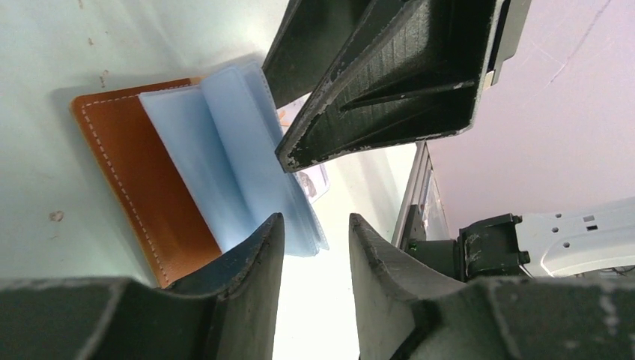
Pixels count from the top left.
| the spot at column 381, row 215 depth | 397 millimeters |
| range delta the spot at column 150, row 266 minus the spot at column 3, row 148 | 33 millimeters |
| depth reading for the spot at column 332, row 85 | 115 millimeters |
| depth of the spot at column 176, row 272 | 143 millimeters |
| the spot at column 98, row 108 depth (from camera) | 125 millimeters |
